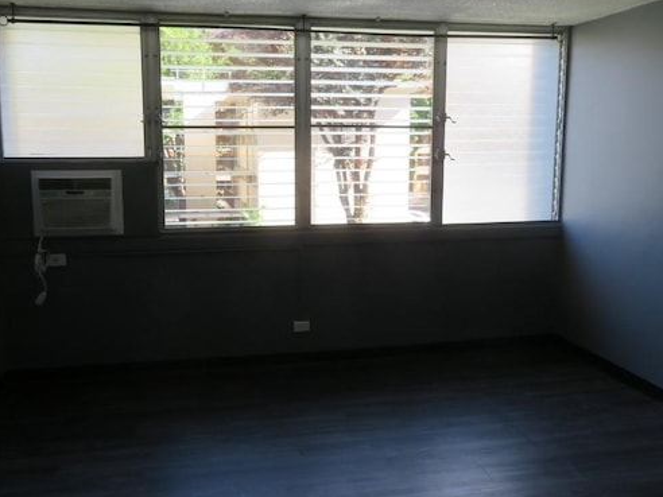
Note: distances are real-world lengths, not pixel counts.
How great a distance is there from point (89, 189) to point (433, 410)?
98.1 inches

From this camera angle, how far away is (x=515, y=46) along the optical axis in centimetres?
407

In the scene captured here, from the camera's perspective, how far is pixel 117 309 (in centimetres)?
367

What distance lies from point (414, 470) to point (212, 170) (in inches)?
85.9

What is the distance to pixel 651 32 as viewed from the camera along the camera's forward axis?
3381mm

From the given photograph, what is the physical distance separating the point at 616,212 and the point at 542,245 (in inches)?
25.7

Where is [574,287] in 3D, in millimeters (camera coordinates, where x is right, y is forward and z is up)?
(1769, 4232, -279)

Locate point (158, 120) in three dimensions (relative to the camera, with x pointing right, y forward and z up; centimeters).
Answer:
(-112, 353, 83)

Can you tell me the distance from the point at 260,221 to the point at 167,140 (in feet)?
2.69

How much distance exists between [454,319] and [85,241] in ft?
8.72

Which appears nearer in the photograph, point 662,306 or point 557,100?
point 662,306

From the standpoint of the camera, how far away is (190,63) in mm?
3538

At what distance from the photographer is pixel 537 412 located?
10.9 ft

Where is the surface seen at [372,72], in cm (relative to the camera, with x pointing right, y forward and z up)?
(28, 383, 122)

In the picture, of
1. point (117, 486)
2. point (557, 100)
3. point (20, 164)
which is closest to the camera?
point (117, 486)

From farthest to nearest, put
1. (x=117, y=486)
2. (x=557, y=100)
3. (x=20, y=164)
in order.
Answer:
(x=557, y=100), (x=20, y=164), (x=117, y=486)

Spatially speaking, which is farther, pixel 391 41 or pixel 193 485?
pixel 391 41

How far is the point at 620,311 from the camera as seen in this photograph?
12.5 feet

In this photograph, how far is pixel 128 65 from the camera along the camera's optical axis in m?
3.46

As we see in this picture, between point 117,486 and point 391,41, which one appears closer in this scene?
point 117,486

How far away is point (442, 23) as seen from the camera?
3.87m

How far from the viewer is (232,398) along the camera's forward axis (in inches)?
136

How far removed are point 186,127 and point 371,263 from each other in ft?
5.18
